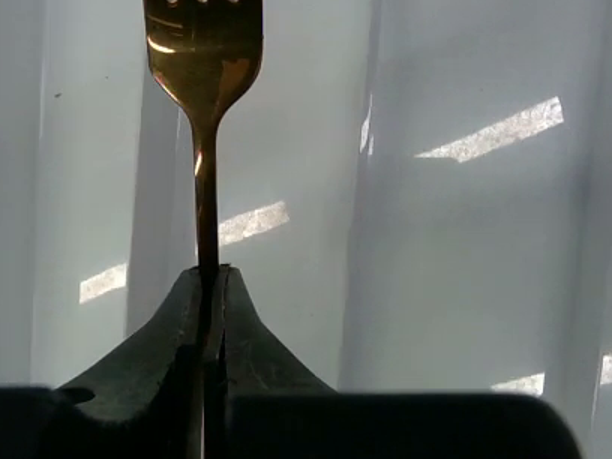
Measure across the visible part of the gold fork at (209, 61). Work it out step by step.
True size ≈ 2.3 cm
Endpoints: (150, 67), (261, 56)
Size in pixels = √((261 - 150)² + (67 - 56)²) = 112 px
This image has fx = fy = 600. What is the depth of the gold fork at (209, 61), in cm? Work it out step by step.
Distance = focal length × true size / size in pixels = 600 × 2.3 / 112 = 12.3 cm
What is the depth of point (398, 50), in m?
0.23
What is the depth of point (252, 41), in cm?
12.2
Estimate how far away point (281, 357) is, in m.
0.09
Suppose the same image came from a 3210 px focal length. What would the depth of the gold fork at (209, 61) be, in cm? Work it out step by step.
Distance = focal length × true size / size in pixels = 3210 × 2.3 / 112 = 65.9 cm
